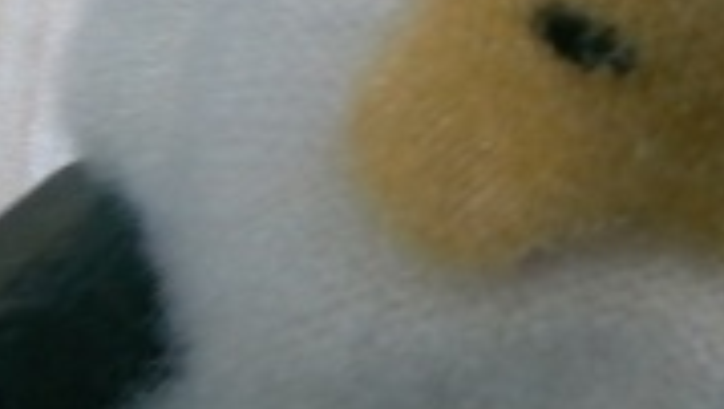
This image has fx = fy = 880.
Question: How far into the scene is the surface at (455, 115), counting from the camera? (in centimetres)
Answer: About 7 centimetres from the camera.

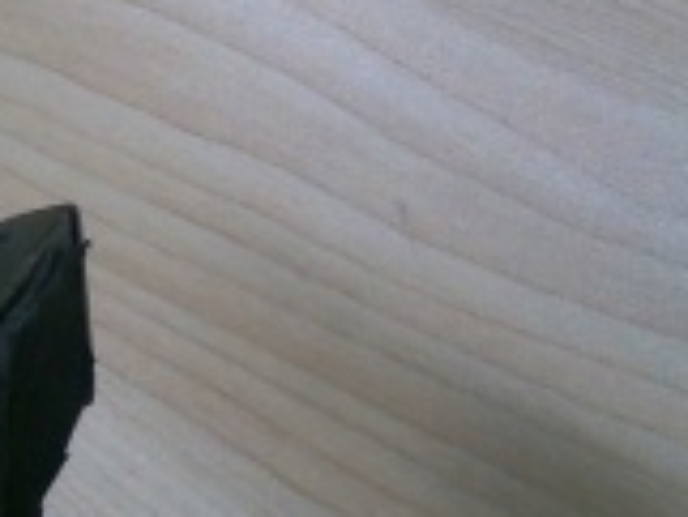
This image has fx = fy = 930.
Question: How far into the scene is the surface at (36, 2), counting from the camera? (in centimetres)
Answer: About 18 centimetres from the camera.

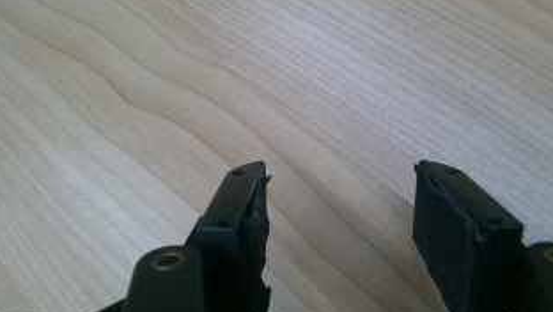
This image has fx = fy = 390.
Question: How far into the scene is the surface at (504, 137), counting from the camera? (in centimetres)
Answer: About 12 centimetres from the camera.

